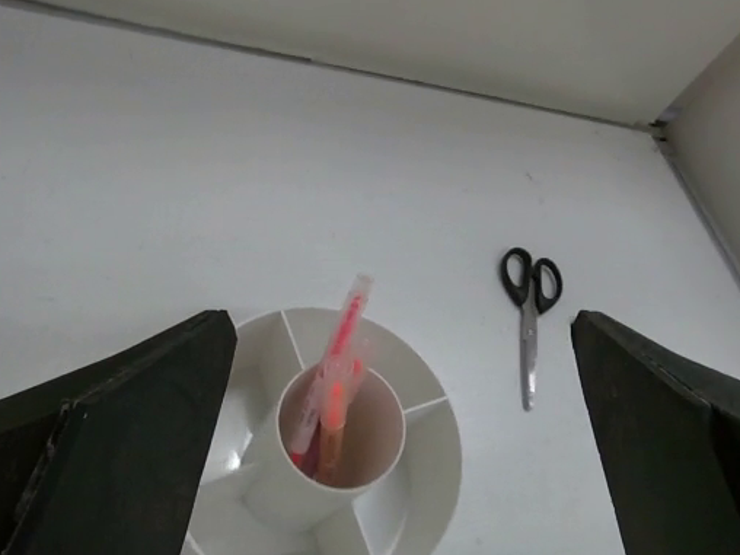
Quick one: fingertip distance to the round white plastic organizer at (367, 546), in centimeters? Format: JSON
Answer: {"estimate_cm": 15.4}
